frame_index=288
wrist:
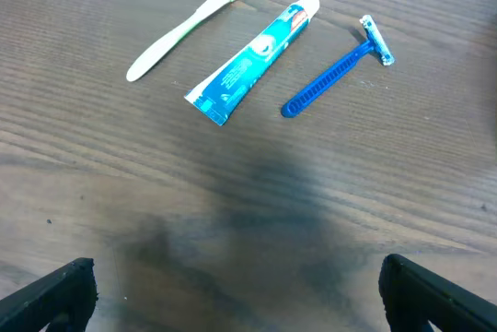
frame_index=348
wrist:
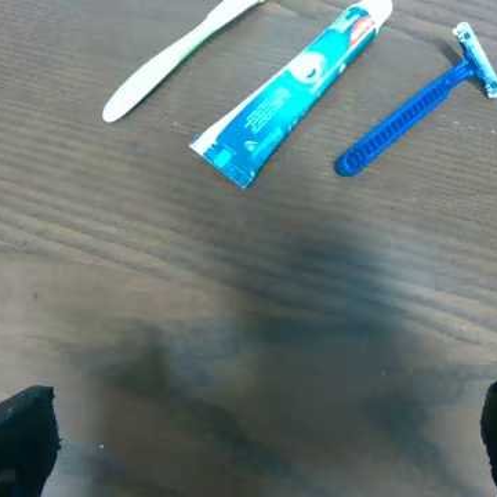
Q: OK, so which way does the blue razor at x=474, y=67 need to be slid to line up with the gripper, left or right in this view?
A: Left.
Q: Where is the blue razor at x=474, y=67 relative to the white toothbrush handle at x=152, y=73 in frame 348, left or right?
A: Right.
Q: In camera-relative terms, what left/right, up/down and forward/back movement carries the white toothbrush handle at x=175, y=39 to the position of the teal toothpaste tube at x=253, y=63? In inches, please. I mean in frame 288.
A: Right by 2 inches; down by 1 inch; back by 1 inch.
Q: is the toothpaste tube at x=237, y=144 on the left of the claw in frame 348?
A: Yes.
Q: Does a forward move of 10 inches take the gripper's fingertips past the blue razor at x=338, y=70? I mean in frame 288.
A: Yes.
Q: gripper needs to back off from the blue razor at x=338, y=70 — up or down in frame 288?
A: Down.
